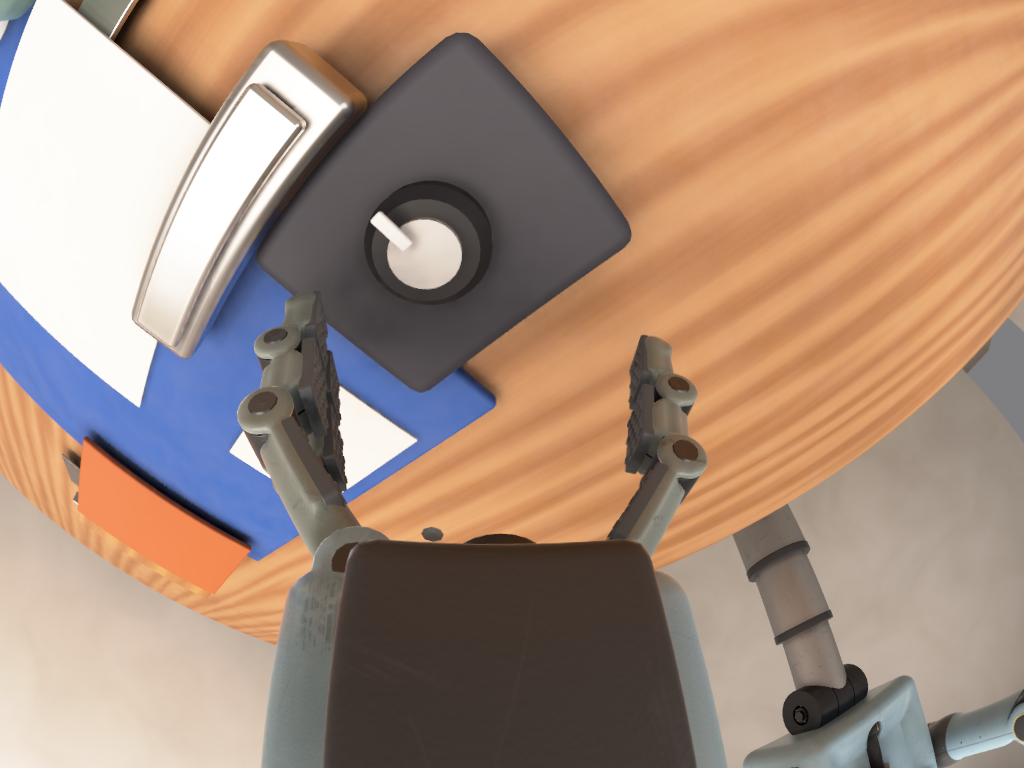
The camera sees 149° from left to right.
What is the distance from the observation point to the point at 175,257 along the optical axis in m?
0.112

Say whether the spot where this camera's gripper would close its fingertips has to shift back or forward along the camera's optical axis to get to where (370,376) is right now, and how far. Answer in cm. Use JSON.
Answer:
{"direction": "forward", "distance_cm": 6.3}

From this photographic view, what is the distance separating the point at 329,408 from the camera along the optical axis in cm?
11.7

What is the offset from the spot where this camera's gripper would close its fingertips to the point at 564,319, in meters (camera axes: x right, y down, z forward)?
(0.039, -0.020, 0.060)

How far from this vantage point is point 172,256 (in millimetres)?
111

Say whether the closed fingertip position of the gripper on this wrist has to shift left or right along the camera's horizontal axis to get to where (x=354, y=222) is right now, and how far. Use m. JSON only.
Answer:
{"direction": "left", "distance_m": 0.050}

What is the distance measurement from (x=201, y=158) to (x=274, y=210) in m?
0.038

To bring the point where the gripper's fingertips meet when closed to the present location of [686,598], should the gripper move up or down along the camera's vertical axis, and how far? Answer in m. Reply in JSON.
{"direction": "down", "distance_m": 0.049}

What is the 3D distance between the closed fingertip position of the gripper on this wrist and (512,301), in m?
0.027

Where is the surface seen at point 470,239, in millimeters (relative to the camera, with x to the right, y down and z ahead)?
(-14, -50, 129)

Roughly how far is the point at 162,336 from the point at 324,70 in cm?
14.1

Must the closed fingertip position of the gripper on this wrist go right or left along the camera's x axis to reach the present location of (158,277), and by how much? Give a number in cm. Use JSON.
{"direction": "left", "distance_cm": 14.2}

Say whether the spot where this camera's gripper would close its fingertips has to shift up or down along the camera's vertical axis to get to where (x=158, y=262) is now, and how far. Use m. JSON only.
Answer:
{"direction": "up", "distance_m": 0.037}

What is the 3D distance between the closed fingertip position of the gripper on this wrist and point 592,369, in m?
0.101

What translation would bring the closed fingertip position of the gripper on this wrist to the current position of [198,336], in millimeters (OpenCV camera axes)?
(-146, -9, 5)

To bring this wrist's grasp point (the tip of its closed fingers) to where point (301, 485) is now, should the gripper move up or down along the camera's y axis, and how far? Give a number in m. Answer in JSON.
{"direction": "down", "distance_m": 0.034}

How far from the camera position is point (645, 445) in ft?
0.346

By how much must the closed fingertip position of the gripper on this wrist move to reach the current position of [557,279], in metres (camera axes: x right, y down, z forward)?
(0.029, -0.028, 0.010)

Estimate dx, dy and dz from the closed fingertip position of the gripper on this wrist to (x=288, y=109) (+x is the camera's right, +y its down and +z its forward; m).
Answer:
(-0.062, -0.075, -0.055)

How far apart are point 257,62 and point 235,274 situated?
9.1 cm
